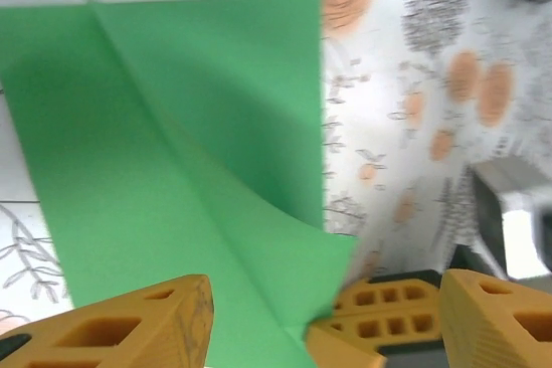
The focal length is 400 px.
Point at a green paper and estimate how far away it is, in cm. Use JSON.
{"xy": [168, 117], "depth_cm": 12.4}
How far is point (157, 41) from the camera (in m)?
0.116
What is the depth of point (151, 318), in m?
0.070
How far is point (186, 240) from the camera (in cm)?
14.0
